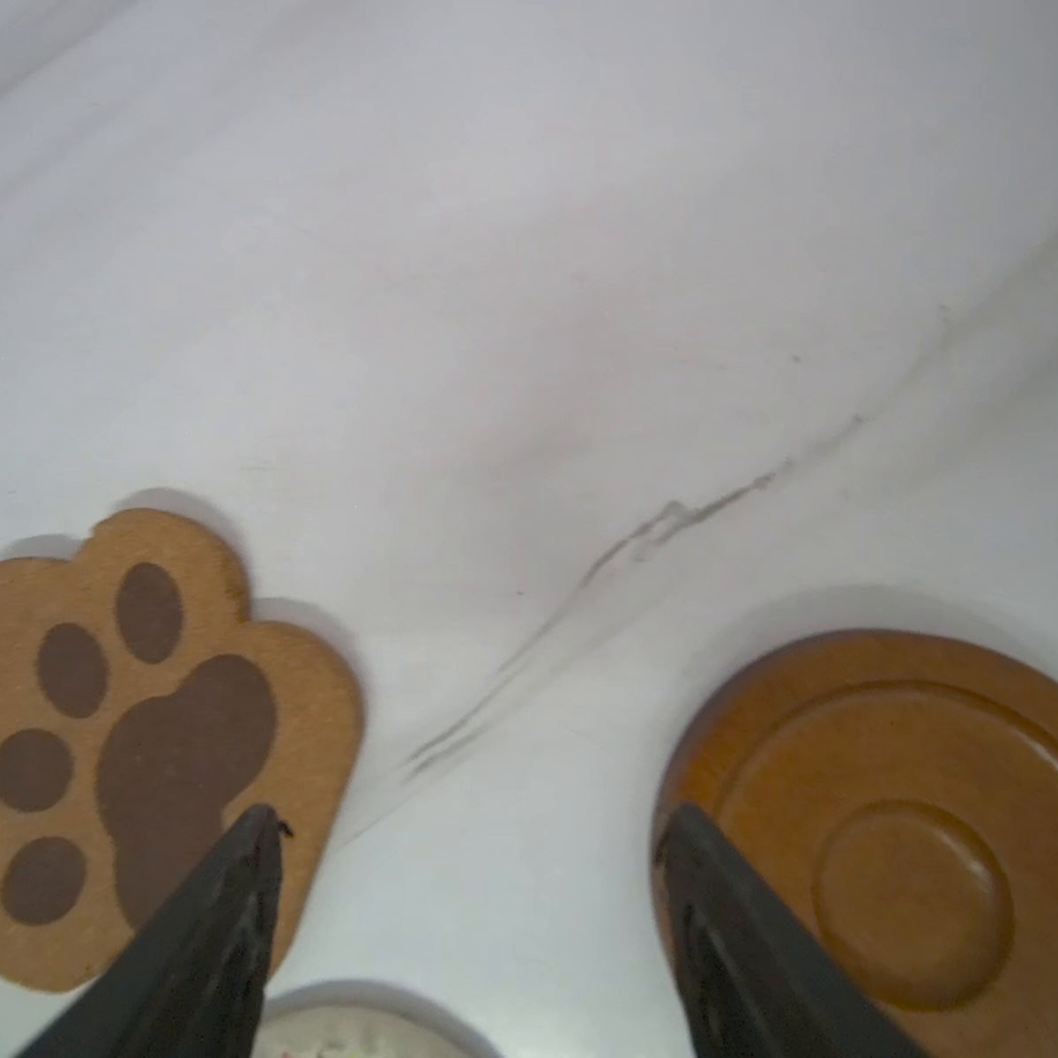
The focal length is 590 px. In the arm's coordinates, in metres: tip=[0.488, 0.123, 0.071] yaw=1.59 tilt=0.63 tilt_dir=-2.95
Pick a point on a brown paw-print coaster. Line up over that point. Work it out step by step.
Brown paw-print coaster: at (131, 714)
Where the gripper would land: (487, 749)
Gap right in the picture ~ -0.094 m
Gap up in the picture ~ 0.007 m
Picture right, in the arm's axes = (cos(yaw), sin(yaw)) = (cos(1.59), sin(1.59)) = (-0.019, 1.000)
Picture up, in the arm's axes = (-sin(yaw), cos(yaw)) = (-1.000, -0.019)
Move = gap right * picture right + gap up * picture up = -0.094 * (-0.019, 1.000) + 0.007 * (-1.000, -0.019) = (-0.005, -0.094) m
New position = tip + move = (0.488, 0.123) + (-0.005, -0.094) = (0.483, 0.029) m
Length of the move = sqrt((-0.005)**2 + (-0.094)**2) = 0.094 m
Lined up before moving (within 0.02 m)? 0.094 >= 0.02, so no
